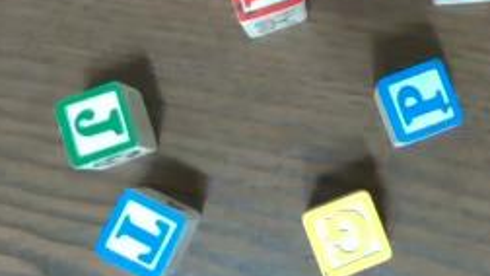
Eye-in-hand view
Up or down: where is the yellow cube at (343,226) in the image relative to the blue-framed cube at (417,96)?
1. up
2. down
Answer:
2
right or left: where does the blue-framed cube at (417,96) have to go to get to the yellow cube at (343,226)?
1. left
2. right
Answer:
1
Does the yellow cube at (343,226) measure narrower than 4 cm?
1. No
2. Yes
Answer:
2
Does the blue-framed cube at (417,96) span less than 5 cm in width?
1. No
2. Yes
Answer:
2
